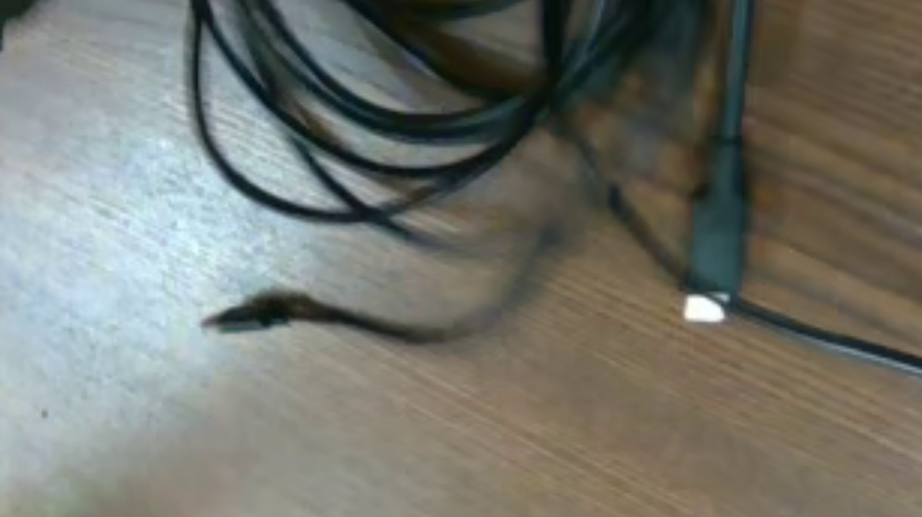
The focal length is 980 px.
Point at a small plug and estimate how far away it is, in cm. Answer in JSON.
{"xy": [719, 226], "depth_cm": 20.7}
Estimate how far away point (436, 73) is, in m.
0.228
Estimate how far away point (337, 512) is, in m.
0.304
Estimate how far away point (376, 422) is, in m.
0.281
